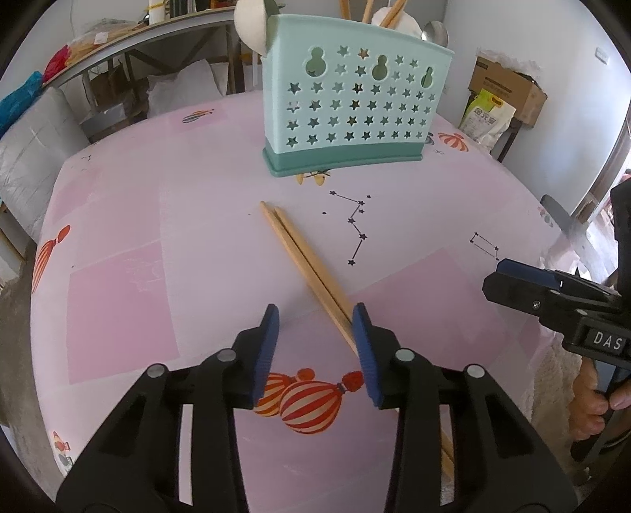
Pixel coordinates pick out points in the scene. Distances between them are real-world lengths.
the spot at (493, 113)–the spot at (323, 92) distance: 57 in
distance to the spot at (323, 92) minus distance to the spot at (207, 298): 1 in
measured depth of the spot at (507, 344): 5 in
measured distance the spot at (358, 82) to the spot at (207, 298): 8 in
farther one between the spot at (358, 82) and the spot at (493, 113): The spot at (493, 113)
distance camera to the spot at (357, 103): 7 in
